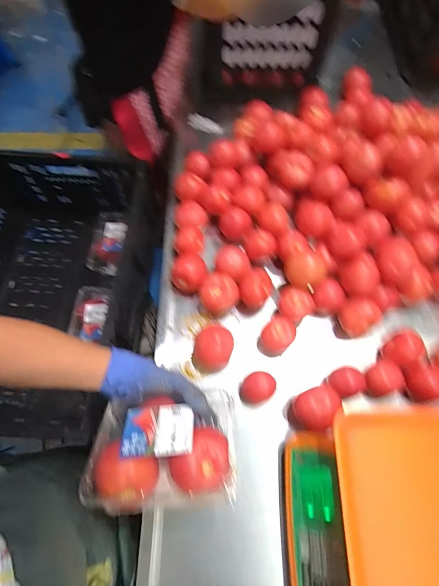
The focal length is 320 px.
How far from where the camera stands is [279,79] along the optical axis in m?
0.810

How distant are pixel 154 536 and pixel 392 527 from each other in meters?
0.322

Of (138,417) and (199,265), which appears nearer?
(138,417)

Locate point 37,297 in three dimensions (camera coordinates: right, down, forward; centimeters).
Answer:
(-46.4, 1.1, 81.2)

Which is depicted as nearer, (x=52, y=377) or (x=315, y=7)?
(x=52, y=377)

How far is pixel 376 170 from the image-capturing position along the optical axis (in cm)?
59.5

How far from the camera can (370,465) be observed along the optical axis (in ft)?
1.410

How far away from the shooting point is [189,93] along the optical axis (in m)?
0.825

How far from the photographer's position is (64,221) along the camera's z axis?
0.913 metres

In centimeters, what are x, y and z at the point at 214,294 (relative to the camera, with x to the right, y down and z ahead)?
(-0.8, 0.3, 56.8)

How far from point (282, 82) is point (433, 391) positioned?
0.780 m

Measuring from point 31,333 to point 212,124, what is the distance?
2.196ft

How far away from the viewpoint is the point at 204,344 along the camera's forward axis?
1.753ft

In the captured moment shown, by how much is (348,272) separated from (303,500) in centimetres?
37.2

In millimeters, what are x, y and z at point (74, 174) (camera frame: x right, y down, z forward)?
(-350, -285, 772)

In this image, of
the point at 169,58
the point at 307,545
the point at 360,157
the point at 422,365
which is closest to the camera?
the point at 307,545

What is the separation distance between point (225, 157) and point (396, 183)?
0.340 meters

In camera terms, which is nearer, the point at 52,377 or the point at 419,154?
the point at 52,377

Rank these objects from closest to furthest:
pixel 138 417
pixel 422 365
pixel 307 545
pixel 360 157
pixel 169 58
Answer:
pixel 138 417, pixel 307 545, pixel 422 365, pixel 360 157, pixel 169 58

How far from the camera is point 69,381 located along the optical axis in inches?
15.63

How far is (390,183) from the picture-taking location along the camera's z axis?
1.930ft

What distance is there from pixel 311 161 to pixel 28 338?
57.9 cm

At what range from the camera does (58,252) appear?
2.819 feet
